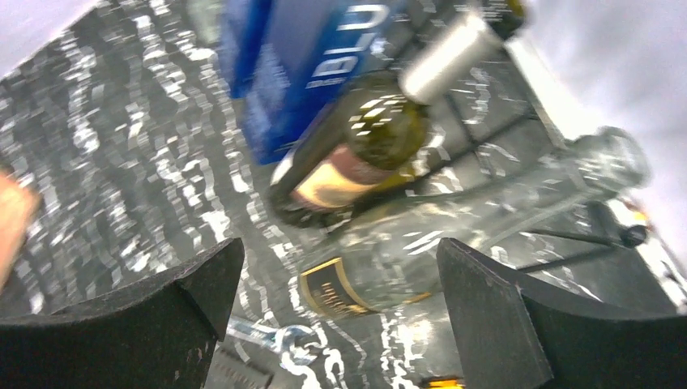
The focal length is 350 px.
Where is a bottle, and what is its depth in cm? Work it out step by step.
Pixel: (364, 137)
Edges: (364, 74), (425, 136)
Size in the image = sqrt((425 - 364)^2 + (136 - 74)^2) = 87 px
Physical size: about 6.0 cm
Depth = focal length * physical size / size in the image = 350 * 6.0 / 87 = 24.1 cm
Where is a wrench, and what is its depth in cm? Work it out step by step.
Pixel: (279, 339)
Edges: (238, 317), (318, 352)
Size in the image = sqrt((318 - 238)^2 + (352 - 317)^2) = 87 px
Physical size: about 10.9 cm
Depth = focal length * physical size / size in the image = 350 * 10.9 / 87 = 43.9 cm
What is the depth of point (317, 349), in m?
0.409
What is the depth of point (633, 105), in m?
0.295
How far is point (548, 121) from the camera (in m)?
0.366
